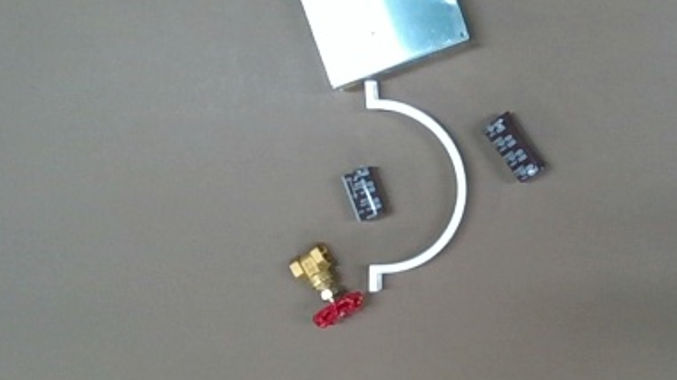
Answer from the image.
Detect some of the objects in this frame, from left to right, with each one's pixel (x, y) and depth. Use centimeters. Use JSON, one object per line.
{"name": "brass valve", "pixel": [317, 265], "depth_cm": 65.4}
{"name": "black capacitor", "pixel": [361, 185], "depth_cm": 64.4}
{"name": "white curved handle", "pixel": [374, 100], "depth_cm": 63.1}
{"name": "black capacitor", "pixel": [503, 132], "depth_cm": 62.3}

